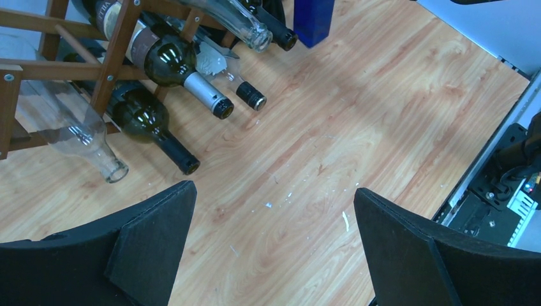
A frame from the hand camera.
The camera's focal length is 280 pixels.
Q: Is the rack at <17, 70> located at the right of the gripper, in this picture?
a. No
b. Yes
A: a. No
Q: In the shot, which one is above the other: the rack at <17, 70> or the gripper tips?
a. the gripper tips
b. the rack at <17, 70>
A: b. the rack at <17, 70>
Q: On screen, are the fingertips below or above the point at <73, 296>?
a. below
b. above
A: b. above
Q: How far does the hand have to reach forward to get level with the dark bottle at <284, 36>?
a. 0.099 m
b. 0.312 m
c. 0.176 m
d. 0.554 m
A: b. 0.312 m
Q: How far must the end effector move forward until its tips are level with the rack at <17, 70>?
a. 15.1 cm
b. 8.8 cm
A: a. 15.1 cm
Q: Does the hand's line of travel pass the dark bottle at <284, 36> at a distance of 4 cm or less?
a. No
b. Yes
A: a. No
